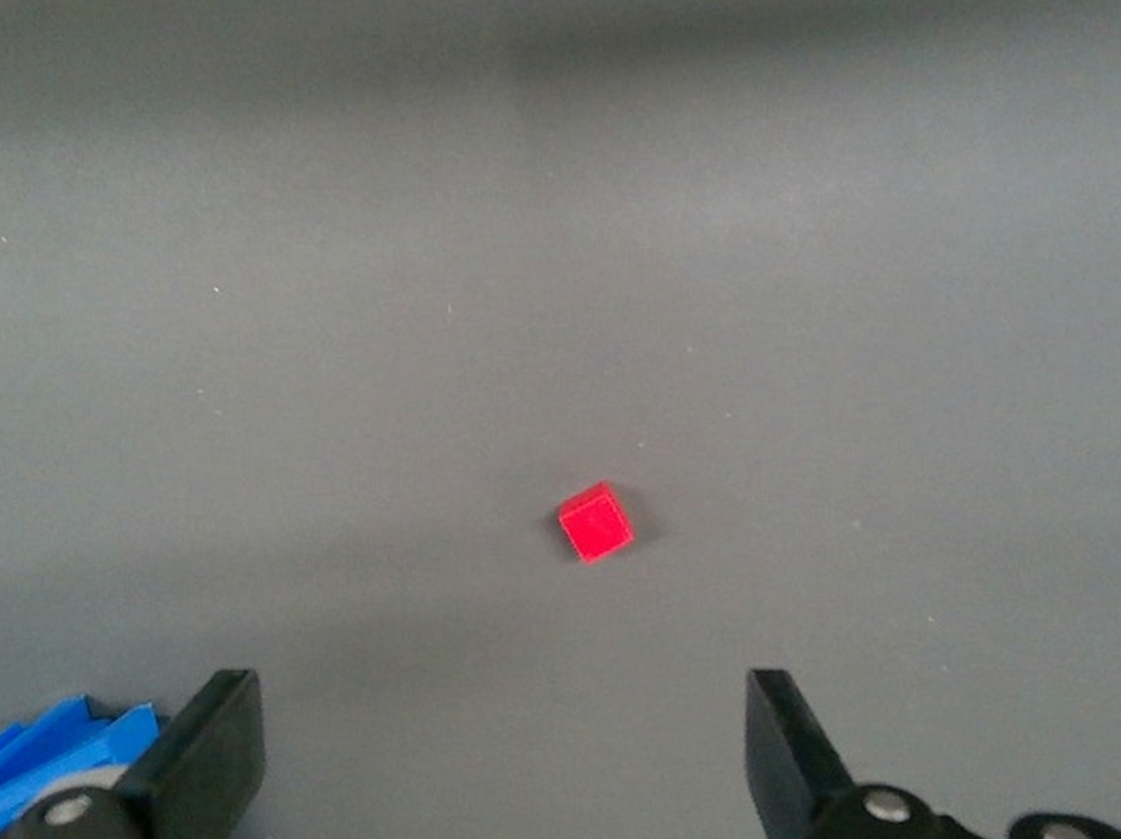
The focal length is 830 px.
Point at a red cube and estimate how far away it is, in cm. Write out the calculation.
Location: (594, 521)
Opposite edges: (579, 493), (611, 551)
Size in the image = √((611 - 579)² + (551 - 493)²) = 66 px
True size ≈ 4.4 cm
Depth = focal length · true size / size in the image = 830 · 4.4 / 66 = 55.3 cm
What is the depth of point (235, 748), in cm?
14.0
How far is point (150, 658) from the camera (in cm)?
58.6
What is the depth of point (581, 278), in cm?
54.3
